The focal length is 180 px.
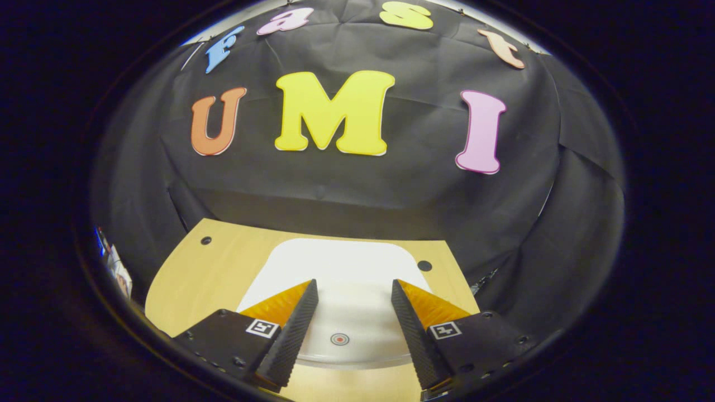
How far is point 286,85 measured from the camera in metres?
0.381

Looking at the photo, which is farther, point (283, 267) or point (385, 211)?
point (385, 211)

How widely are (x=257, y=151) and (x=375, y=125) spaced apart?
39.2 cm

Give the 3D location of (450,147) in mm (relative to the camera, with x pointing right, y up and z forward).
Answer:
(271, 205, 452)

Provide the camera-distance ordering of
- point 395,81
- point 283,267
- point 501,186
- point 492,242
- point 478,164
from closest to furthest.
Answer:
point 283,267
point 395,81
point 478,164
point 501,186
point 492,242

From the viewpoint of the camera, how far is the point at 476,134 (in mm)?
409

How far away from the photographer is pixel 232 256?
1.667ft

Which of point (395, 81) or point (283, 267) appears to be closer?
point (283, 267)

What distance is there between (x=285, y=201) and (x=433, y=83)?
0.660 metres

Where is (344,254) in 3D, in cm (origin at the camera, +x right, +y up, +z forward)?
(-2.1, -7.7, 24.7)

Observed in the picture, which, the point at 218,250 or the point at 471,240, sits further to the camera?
the point at 471,240

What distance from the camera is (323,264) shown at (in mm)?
226

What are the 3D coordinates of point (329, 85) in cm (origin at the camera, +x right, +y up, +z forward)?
(-8.4, 39.4, 38.9)

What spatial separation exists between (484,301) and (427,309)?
1078 mm

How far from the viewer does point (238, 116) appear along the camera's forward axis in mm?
424

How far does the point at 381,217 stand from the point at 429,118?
1.323 ft

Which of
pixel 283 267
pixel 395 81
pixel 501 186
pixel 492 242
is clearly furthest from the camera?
pixel 492 242

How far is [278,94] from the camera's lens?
1.301 feet

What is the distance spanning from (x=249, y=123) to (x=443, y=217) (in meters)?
0.780

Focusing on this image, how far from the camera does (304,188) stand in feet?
1.884

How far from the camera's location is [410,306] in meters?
0.100

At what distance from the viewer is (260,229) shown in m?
0.663

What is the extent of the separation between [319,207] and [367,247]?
38.8 centimetres
